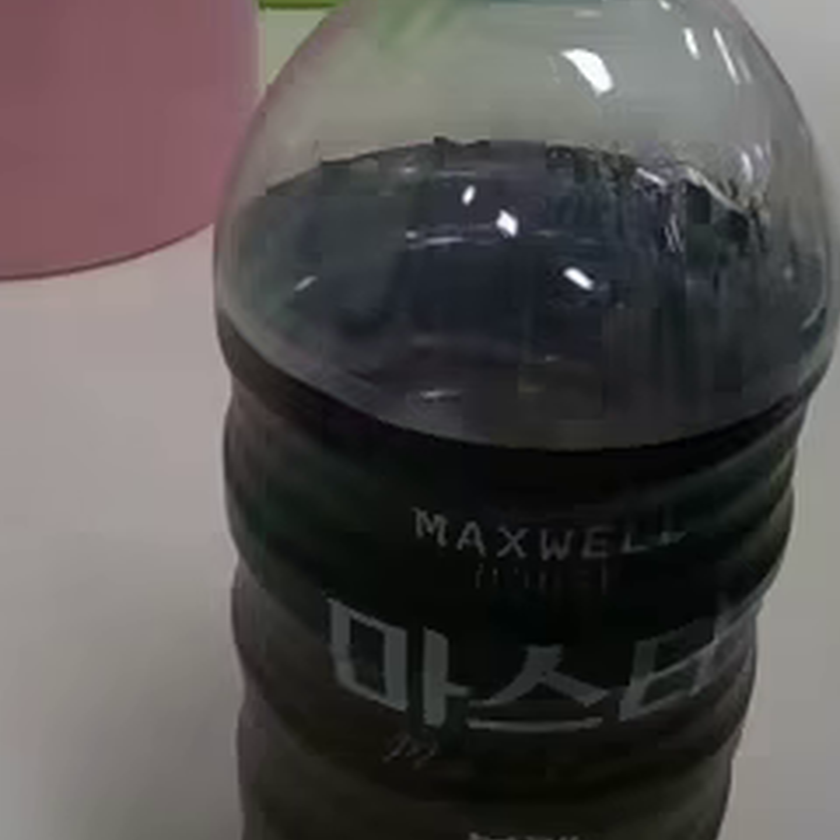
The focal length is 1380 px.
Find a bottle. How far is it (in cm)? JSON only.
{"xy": [526, 484], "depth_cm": 13.1}
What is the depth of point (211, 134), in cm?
40.4
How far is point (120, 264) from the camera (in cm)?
39.5
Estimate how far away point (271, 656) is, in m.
0.161
